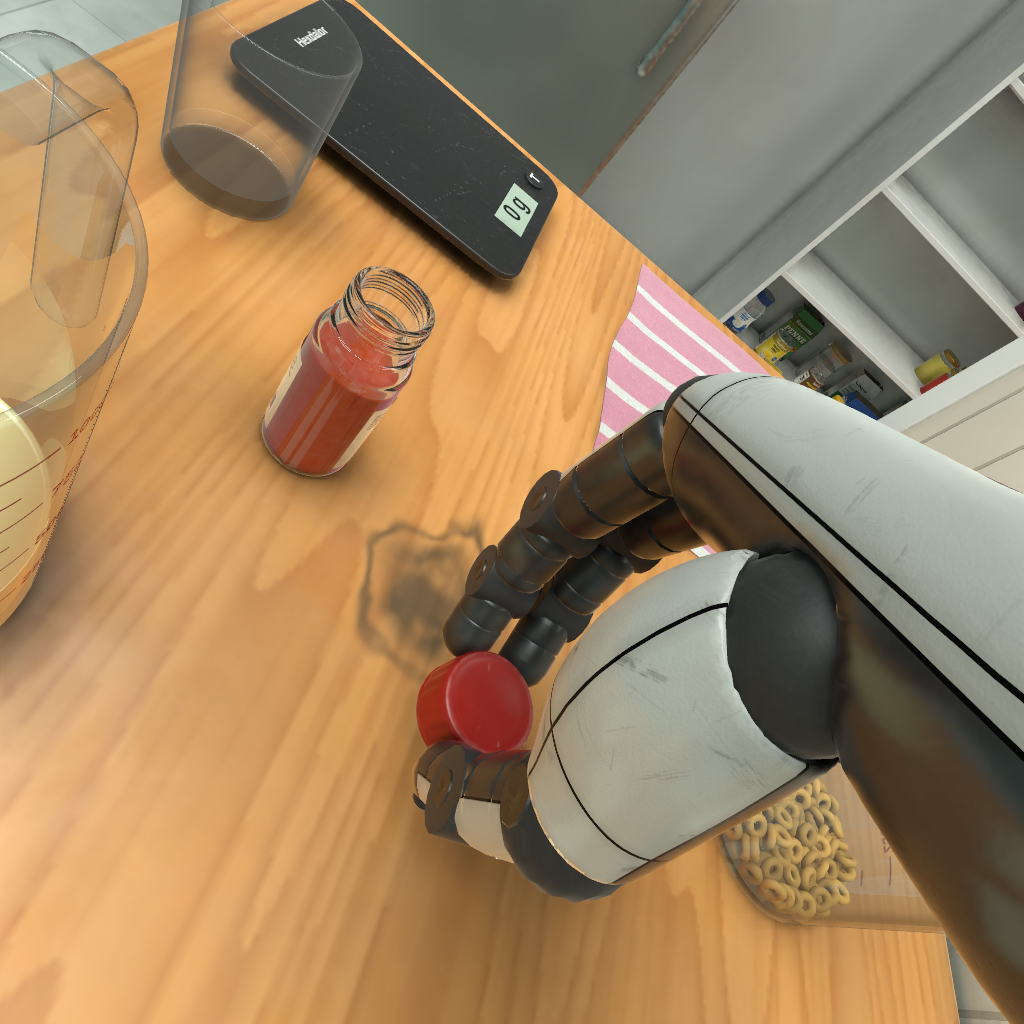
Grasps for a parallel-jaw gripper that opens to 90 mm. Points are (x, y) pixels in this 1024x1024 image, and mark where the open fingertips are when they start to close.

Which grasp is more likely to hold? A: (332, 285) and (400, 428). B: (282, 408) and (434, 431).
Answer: A

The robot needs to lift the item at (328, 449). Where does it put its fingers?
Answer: [[286, 306], [427, 401]]

